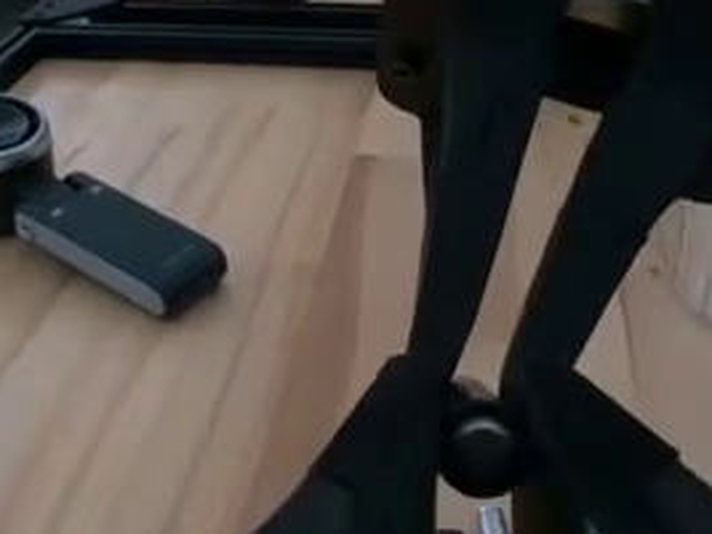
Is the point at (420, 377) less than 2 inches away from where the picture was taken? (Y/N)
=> N
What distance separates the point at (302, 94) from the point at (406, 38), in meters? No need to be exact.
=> roughly 0.42 meters
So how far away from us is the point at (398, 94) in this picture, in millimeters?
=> roughly 165 millimeters
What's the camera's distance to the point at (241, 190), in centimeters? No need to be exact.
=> roughly 47 centimeters
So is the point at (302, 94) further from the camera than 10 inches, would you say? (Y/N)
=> Y
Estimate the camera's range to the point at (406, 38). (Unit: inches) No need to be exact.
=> roughly 6 inches
